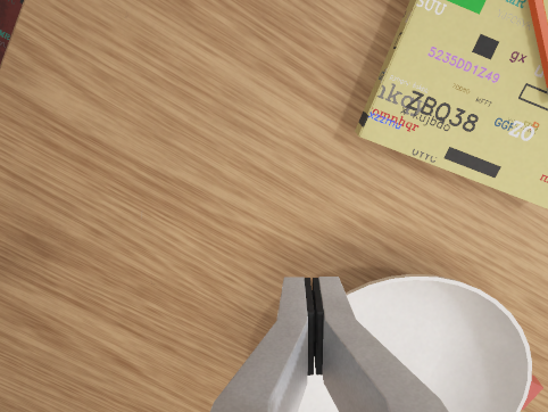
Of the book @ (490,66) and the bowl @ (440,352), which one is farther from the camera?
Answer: the bowl
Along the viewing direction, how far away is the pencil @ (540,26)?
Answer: 296 mm
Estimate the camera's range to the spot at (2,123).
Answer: 360 mm
